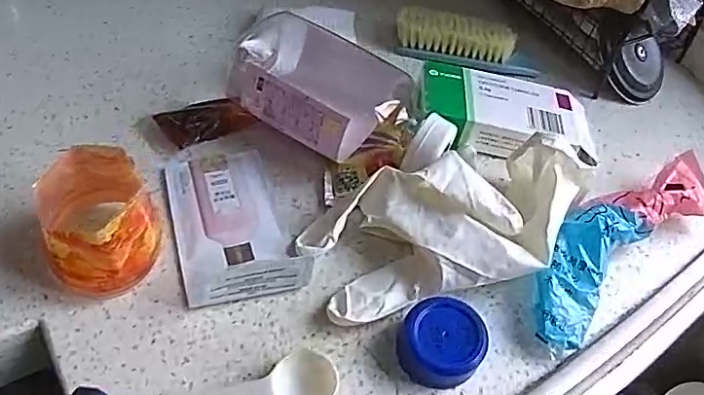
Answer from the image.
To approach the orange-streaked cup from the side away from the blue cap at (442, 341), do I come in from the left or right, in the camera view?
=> left
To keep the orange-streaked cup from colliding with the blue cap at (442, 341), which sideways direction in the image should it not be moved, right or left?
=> right
